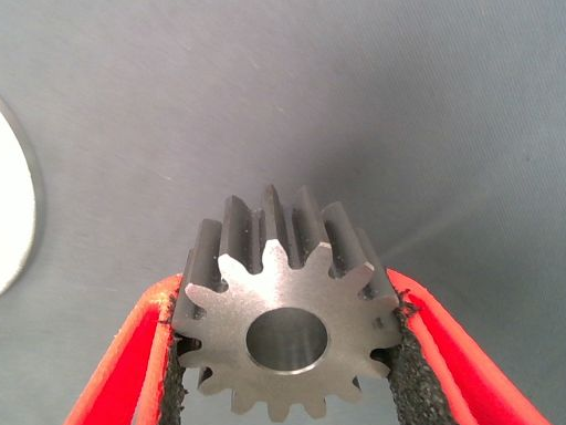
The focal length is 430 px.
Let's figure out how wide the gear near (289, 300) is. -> 0.040 m
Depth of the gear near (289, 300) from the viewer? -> 0.075 m
